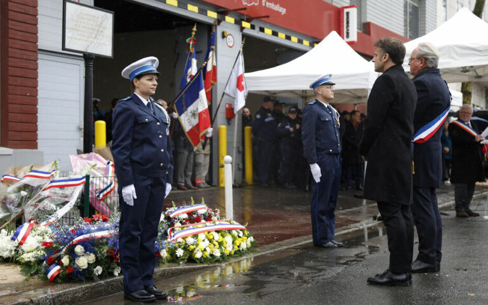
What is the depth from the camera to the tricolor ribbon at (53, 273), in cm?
537.5
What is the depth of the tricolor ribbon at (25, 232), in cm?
623.0
